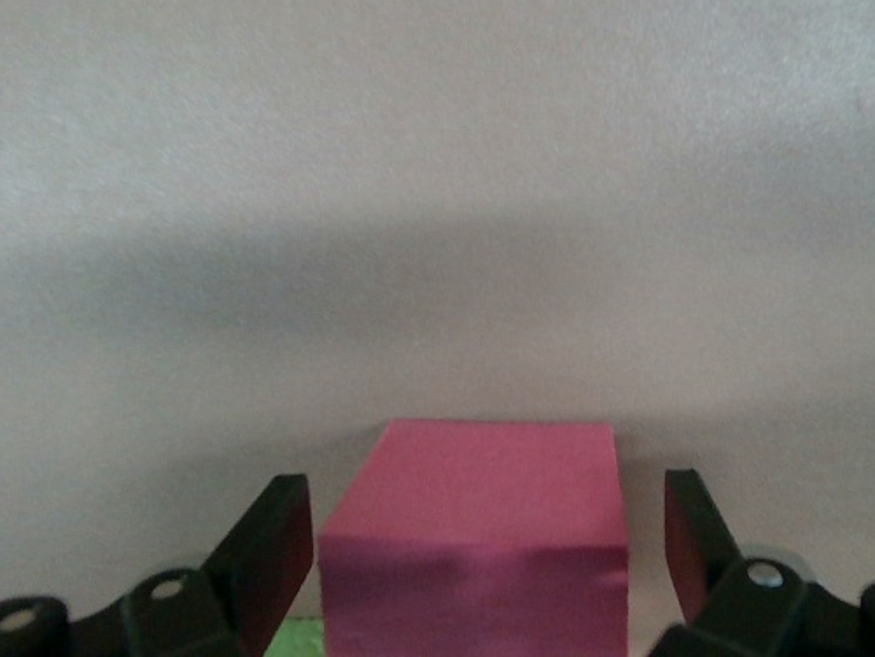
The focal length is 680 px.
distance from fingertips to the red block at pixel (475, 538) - 3.5 centimeters
